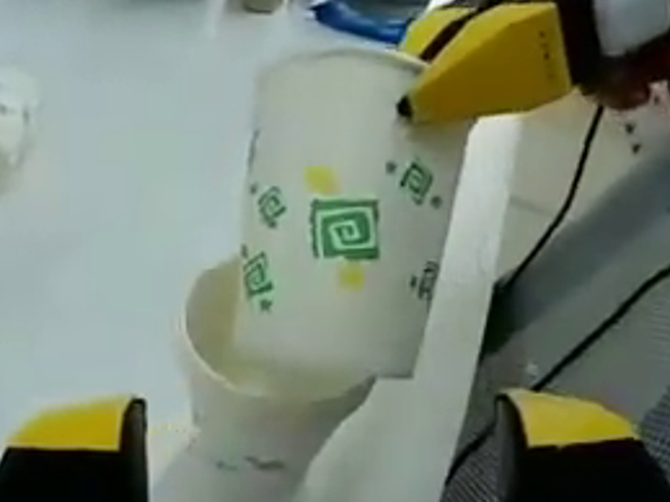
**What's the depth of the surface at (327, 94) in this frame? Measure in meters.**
That's 0.136m.

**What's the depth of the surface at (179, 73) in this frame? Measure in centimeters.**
Close to 55.2cm.

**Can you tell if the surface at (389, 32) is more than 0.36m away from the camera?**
yes

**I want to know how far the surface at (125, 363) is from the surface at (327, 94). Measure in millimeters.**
About 199mm, straight-line.

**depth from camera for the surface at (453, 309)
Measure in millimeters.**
360mm.

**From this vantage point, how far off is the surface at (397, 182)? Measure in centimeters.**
Maybe 14.0cm.

